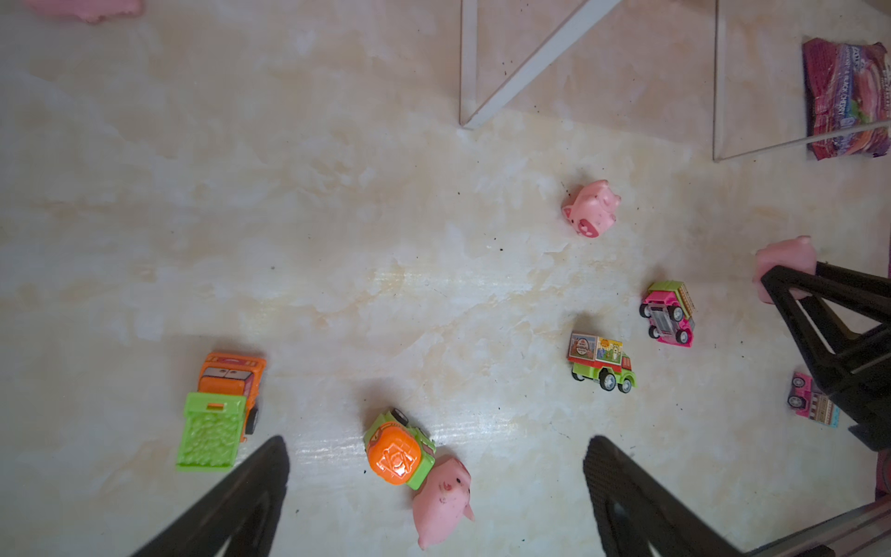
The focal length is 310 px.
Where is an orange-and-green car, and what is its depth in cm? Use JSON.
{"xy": [398, 450], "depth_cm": 18.0}
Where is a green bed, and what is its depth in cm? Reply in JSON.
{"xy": [222, 410], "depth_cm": 15.4}
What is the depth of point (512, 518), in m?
0.249
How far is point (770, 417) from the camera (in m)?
0.364
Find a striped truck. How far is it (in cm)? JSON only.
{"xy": [600, 361], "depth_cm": 24.0}
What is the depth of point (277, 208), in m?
0.189
